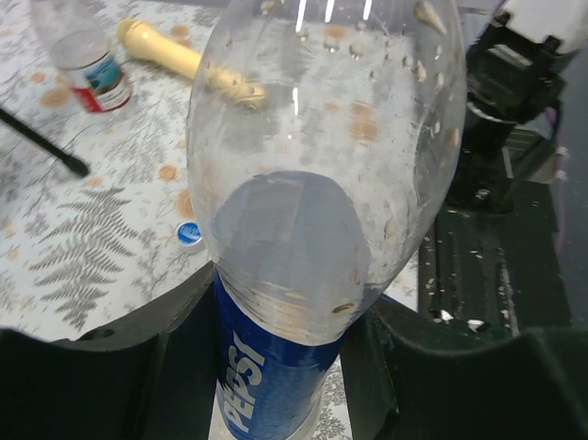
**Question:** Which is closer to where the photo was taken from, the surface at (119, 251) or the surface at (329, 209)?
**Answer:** The surface at (329, 209)

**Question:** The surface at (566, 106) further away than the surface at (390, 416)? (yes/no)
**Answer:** Yes

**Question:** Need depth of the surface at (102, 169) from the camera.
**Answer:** Approximately 41.4 cm

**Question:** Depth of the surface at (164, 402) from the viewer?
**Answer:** Approximately 7.1 cm

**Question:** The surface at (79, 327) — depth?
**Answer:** Approximately 32.2 cm

